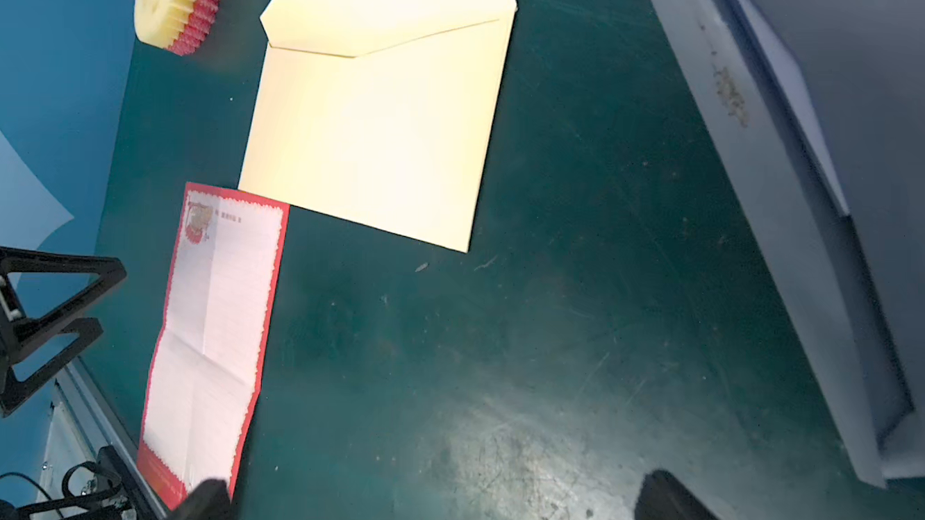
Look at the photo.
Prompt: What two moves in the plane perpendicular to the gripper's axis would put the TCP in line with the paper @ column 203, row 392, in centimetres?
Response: 17.2 cm left, then 17.4 cm down.

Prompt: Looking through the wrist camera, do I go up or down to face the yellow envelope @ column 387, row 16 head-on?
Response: Up.

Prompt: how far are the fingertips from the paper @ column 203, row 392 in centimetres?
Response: About 32.6 cm.

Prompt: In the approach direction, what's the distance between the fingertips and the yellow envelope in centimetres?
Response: About 22.6 cm.

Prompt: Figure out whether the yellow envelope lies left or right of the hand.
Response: Left.

